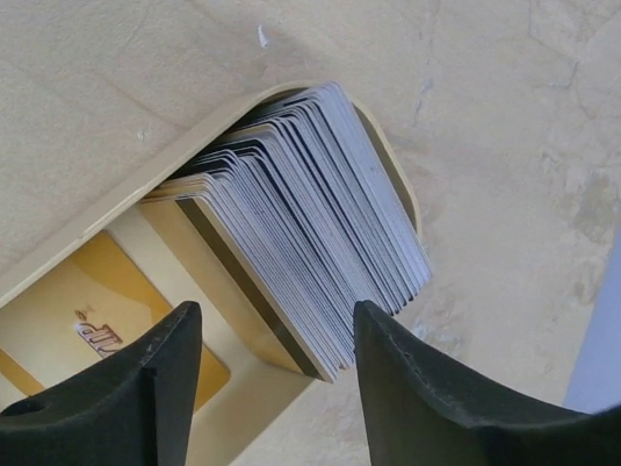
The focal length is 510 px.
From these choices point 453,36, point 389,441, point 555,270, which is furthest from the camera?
point 555,270

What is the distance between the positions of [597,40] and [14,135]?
1.054 feet

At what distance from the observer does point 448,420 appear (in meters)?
0.066

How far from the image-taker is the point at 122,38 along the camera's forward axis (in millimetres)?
183

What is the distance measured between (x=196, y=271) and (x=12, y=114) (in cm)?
8.7

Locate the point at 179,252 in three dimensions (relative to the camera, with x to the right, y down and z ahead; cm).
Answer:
(-5.3, 0.8, 20.0)

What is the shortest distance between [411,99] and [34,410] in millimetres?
224

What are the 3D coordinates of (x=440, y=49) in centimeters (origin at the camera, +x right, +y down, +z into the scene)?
(6.4, -9.0, 25.7)

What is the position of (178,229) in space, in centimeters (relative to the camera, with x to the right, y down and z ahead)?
(-5.0, -0.1, 18.6)

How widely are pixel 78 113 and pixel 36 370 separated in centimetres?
9.7

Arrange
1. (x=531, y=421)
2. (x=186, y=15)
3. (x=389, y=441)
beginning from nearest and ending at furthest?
(x=531, y=421) < (x=389, y=441) < (x=186, y=15)

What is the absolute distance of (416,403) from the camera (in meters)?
0.081

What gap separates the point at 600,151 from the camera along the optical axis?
0.335 m

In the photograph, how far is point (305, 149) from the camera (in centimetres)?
16.8

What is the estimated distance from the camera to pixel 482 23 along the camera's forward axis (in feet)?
0.880

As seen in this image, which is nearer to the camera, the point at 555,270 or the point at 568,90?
the point at 568,90

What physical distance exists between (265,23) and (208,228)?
0.311 ft

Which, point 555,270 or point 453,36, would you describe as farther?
point 555,270

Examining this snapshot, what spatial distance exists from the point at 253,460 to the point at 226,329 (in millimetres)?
71

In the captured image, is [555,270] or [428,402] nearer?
[428,402]

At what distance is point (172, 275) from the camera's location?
0.671 feet

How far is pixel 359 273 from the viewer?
0.608 feet

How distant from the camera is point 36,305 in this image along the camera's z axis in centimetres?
17.9
